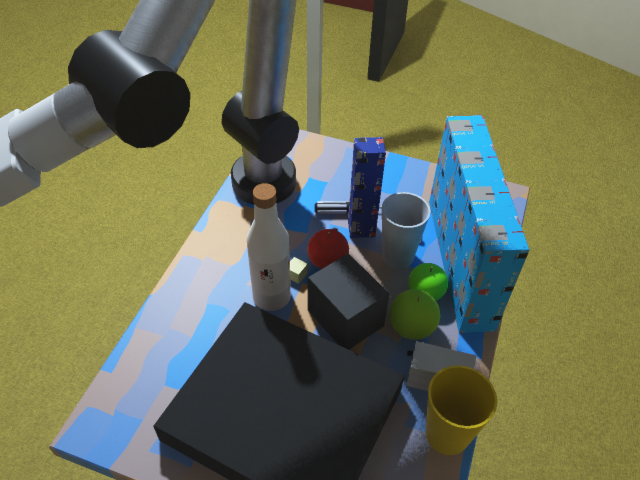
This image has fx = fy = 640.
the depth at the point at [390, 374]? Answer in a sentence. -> It's roughly 87 centimeters from the lens.
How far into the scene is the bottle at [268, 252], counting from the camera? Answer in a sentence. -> It's roughly 88 centimeters from the lens.
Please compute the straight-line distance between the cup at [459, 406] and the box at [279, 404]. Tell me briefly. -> Best guess: 24 centimeters.
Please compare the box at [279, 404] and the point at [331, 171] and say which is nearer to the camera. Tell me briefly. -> Closer: the box at [279, 404]
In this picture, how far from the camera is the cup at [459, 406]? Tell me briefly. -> Roughly 86 centimeters from the viewpoint.
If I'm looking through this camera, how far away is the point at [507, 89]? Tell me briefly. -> Roughly 288 centimeters.
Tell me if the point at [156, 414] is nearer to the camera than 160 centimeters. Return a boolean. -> true
